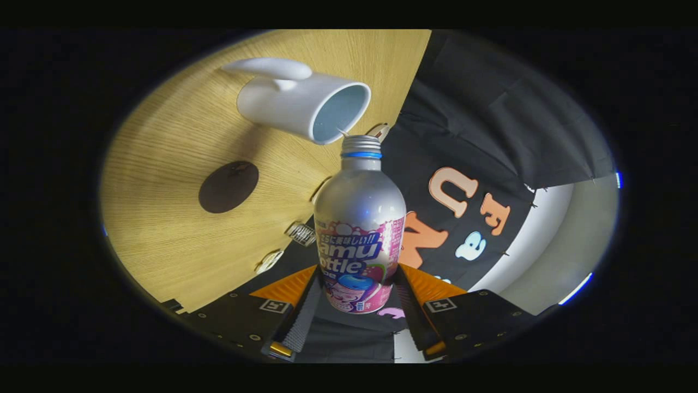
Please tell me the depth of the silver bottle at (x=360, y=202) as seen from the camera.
10 centimeters
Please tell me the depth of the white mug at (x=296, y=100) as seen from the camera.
10 centimeters
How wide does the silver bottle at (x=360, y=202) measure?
6 centimeters
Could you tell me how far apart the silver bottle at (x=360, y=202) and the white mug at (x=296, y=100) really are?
9 centimeters
